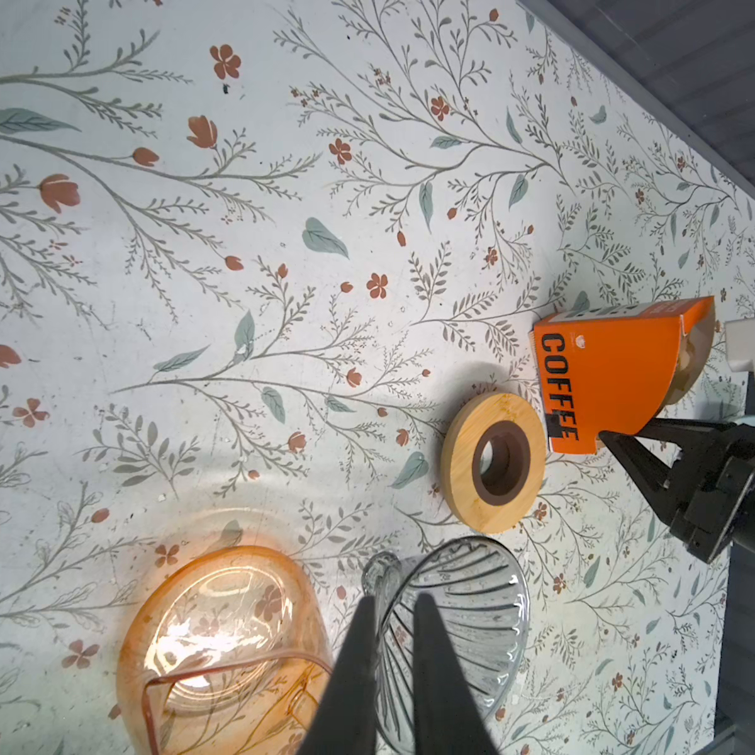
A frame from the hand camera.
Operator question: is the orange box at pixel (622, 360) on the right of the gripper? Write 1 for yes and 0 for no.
1
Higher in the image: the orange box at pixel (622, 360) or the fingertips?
the orange box at pixel (622, 360)
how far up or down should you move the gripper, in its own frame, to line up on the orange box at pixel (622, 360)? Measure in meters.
down 0.041 meters
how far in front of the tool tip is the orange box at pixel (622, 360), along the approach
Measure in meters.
0.220 meters
